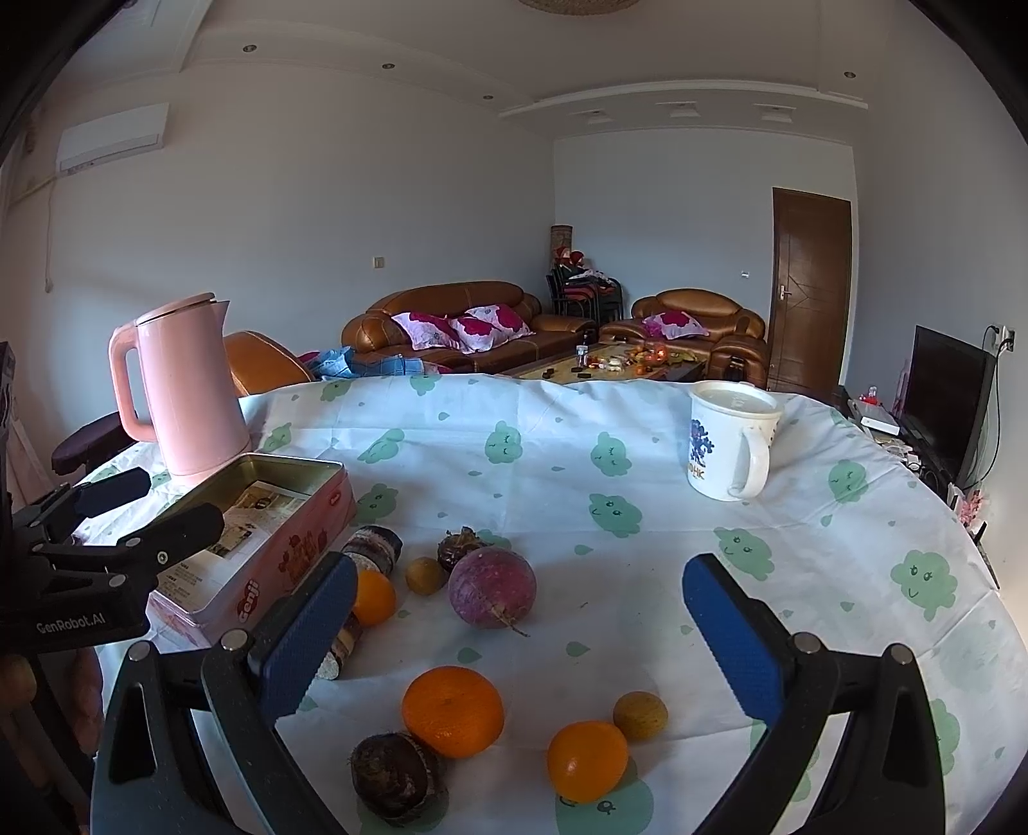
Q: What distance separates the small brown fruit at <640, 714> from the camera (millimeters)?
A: 149 millimeters
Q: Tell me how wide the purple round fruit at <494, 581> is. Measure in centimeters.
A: 5.1 centimeters
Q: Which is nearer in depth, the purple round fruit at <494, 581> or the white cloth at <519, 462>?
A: the purple round fruit
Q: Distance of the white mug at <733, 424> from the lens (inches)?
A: 12.2 inches
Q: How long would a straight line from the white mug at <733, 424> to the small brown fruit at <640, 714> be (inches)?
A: 9.9 inches
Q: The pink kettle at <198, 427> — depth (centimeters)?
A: 37.1 centimeters
